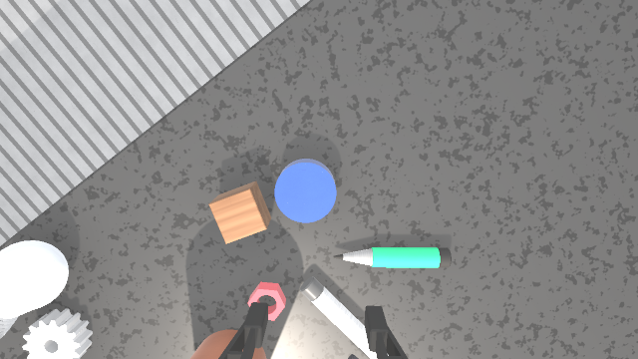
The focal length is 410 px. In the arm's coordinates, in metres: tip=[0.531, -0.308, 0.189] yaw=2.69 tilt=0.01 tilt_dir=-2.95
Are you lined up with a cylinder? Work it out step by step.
Cylinder: pixel (305, 190)
Where the gripper would land: (317, 206)
Error right in the image ≈ -0.009 m
Error up in the image ≈ 0.011 m
Image right, in the arm's axes = (cos(yaw), sin(yaw)) = (cos(2.69), sin(2.69)) = (-0.900, 0.436)
Image up, in the arm's axes = (-sin(yaw), cos(yaw)) = (-0.436, -0.900)
Move = error right × image right + error up × image up = -0.009 × (-0.900, 0.436) + 0.011 × (-0.436, -0.900) = (0.003, -0.014) m
Target = tip + move = (0.531, -0.308) + (0.003, -0.014) = (0.534, -0.322) m
Distance to move = √(0.003² + (-0.014)²) = 0.014 m
Lined up (within 0.02 m)? 0.014 < 0.02, so yes
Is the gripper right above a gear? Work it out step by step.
Gear: pixel (58, 336)
Where the gripper would land: (317, 206)
Error right in the image ≈ -0.201 m
Error up in the image ≈ -0.113 m
Image right, in the arm's axes = (cos(yaw), sin(yaw)) = (cos(2.69), sin(2.69)) = (-0.900, 0.436)
Image up, in the arm's axes = (-sin(yaw), cos(yaw)) = (-0.436, -0.900)
Move = error right × image right + error up × image up = -0.201 × (-0.900, 0.436) + (-0.113) × (-0.436, -0.900) = (0.230, 0.014) m
Target = tip + move = (0.531, -0.308) + (0.230, 0.014) = (0.761, -0.294) m
Distance to move = √(0.230² + 0.014²) = 0.230 m
Lined up (within 0.02 m)? 0.230 ≥ 0.02, so no
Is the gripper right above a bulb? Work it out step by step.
Bulb: pixel (29, 279)
Where the gripper would land: (317, 206)
Error right in the image ≈ -0.199 m
Error up in the image ≈ -0.052 m
Image right, in the arm's axes = (cos(yaw), sin(yaw)) = (cos(2.69), sin(2.69)) = (-0.900, 0.436)
Image up, in the arm's axes = (-sin(yaw), cos(yaw)) = (-0.436, -0.900)
Move = error right × image right + error up × image up = -0.199 × (-0.900, 0.436) + (-0.052) × (-0.436, -0.900) = (0.202, -0.040) m
Target = tip + move = (0.531, -0.308) + (0.202, -0.040) = (0.733, -0.348) m
Distance to move = √(0.202² + (-0.040)²) = 0.206 m
Lined up (within 0.02 m)? 0.206 ≥ 0.02, so no
